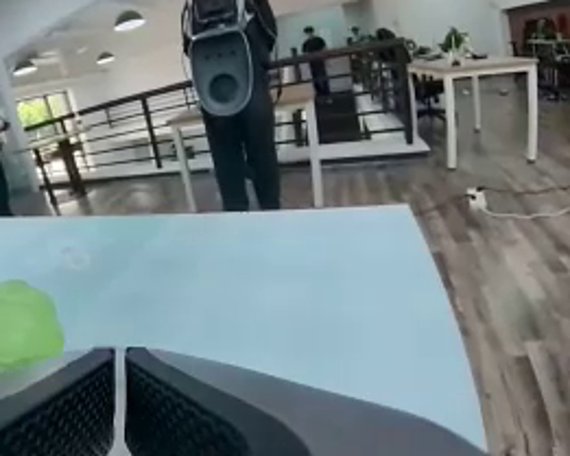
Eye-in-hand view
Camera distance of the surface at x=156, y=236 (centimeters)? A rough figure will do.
About 50 cm
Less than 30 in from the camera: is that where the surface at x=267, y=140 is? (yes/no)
No
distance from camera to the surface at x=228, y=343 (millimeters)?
About 300 mm
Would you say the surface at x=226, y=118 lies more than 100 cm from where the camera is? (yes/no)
Yes
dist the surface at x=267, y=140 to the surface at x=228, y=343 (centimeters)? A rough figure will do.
About 160 cm
